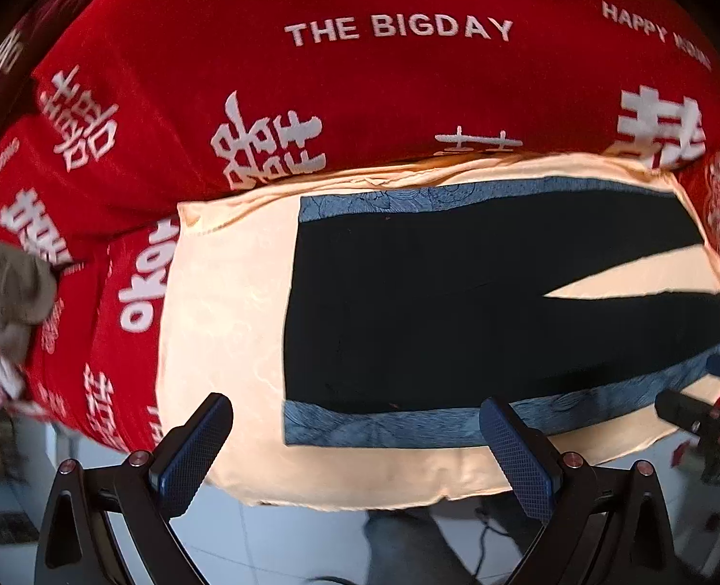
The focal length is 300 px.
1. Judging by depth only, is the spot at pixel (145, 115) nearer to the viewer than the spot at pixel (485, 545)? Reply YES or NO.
YES.
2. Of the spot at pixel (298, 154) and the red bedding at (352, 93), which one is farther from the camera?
The spot at pixel (298, 154) is further.
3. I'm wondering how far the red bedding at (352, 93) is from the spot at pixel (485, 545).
That's roughly 1180 mm.
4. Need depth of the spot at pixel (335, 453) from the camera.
Close to 335 mm.
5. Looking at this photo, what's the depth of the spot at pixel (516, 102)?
I'd estimate 337 mm.
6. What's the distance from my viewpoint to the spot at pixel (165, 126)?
The depth is 359 mm.
